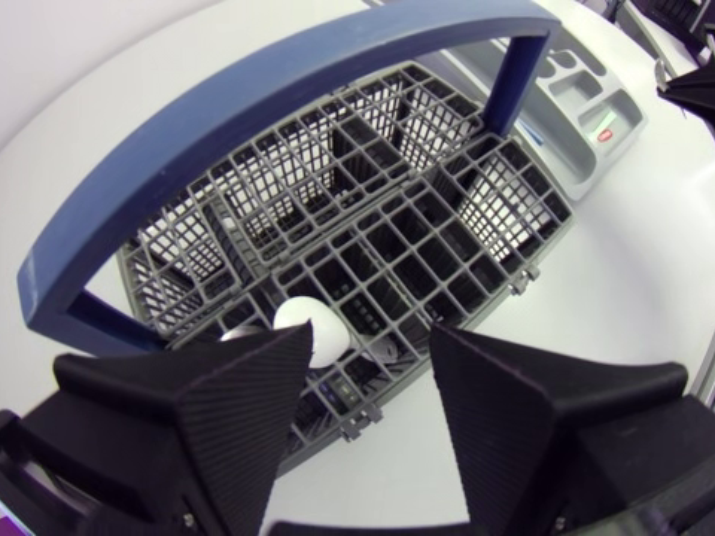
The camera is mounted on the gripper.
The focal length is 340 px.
Are the camera and the blue handle at <265, 94> separated by more than 3 cm? Answer yes or no.
yes
Camera distance of the point at <338, 335> (cm)? Leave out the unit.
13.3
i need the depth for the point at <486, 408>
I need it in cm. Leave out the unit.
6.7
does the point at <119, 291> sit further than 50 cm away from the lens
Answer yes or no.
no
